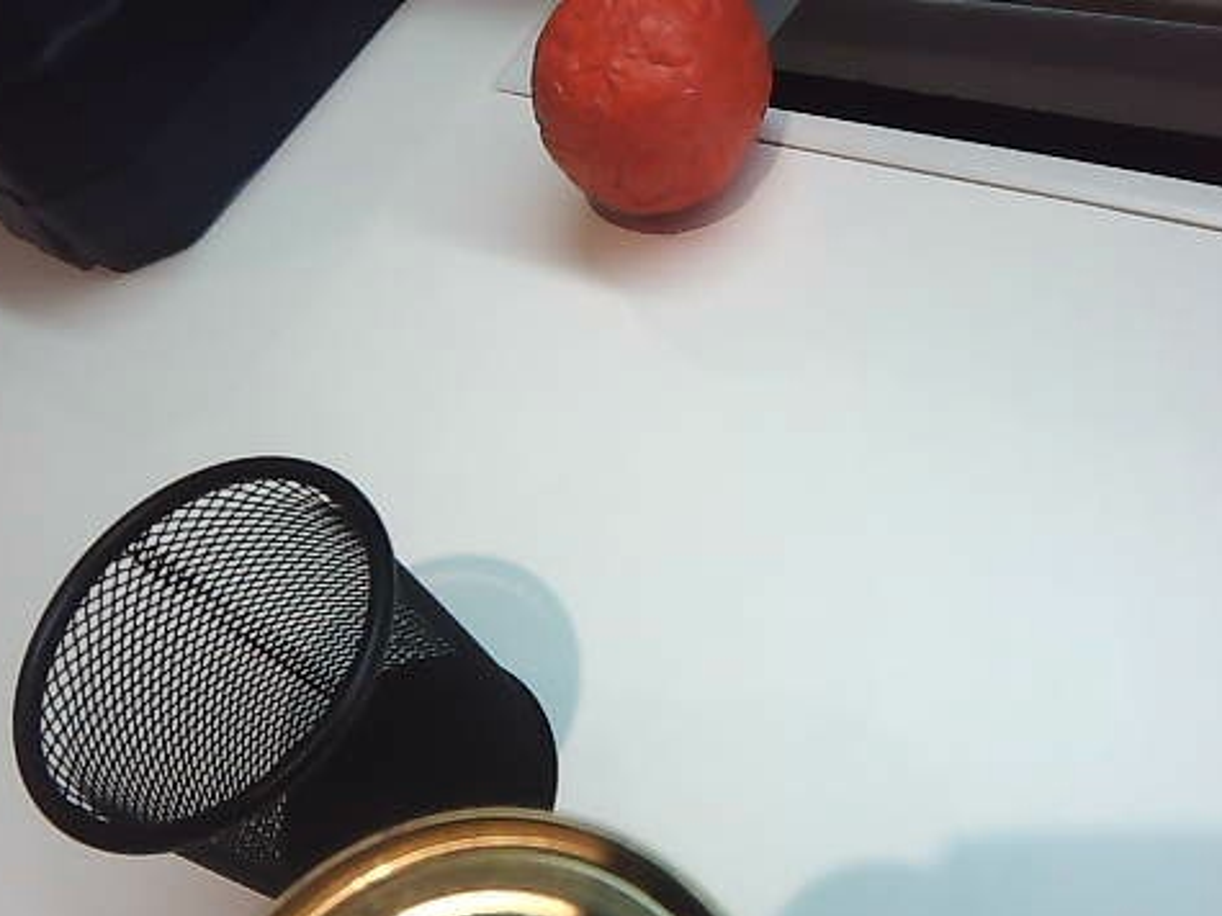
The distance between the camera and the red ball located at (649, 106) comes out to 344 mm.
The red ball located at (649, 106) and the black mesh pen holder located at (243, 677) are 201 mm apart.
